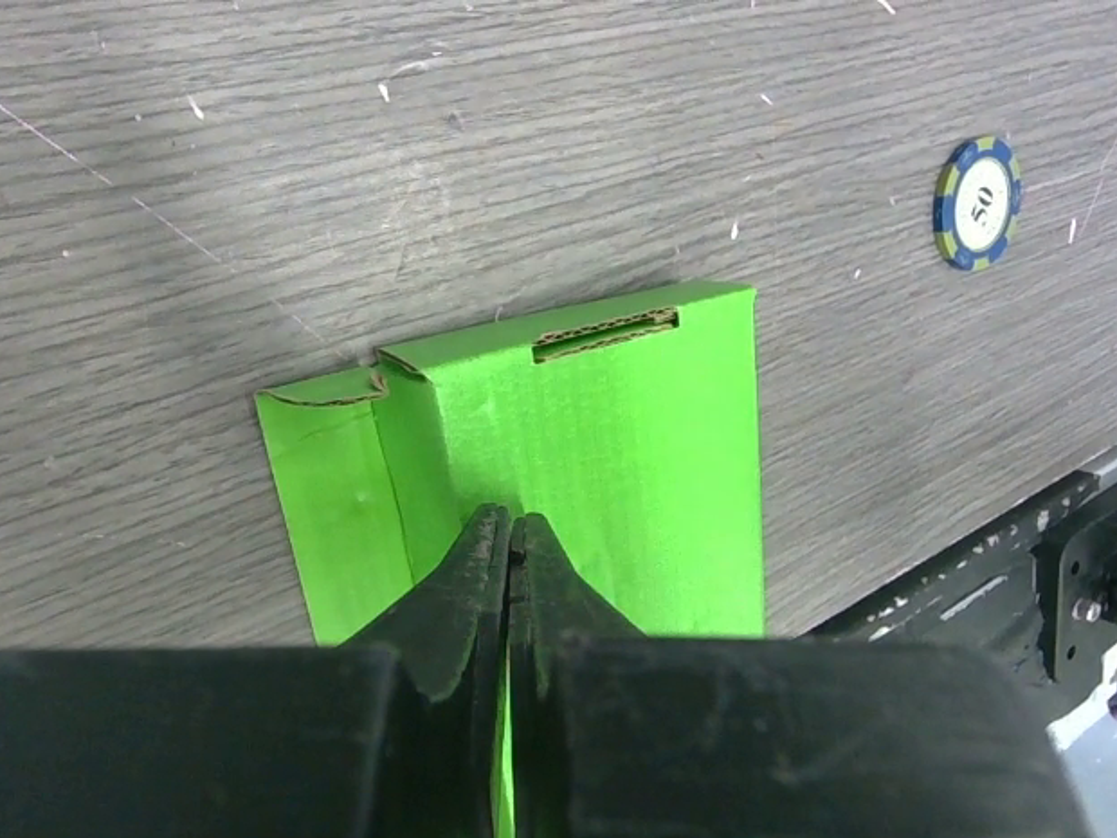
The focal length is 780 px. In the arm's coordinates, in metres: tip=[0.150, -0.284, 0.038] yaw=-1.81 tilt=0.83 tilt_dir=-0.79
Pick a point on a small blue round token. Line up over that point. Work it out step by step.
Small blue round token: at (970, 220)
Where the gripper would land: (443, 497)
Gap right in the picture: about 0.173 m
Gap up in the picture: about 0.067 m
Picture right, in the arm's axes = (cos(yaw), sin(yaw)) = (cos(-1.81), sin(-1.81)) = (-0.237, -0.972)
Picture up, in the arm's axes = (-sin(yaw), cos(yaw)) = (0.972, -0.237)
Move = gap right * picture right + gap up * picture up = 0.173 * (-0.237, -0.972) + 0.067 * (0.972, -0.237) = (0.024, -0.184) m
Target = tip + move = (0.150, -0.284) + (0.024, -0.184) = (0.174, -0.468) m
Distance to move = sqrt(0.024^2 + (-0.184)^2) = 0.186 m
Lined up already (within 0.02 m)? 0.186 >= 0.02, so no
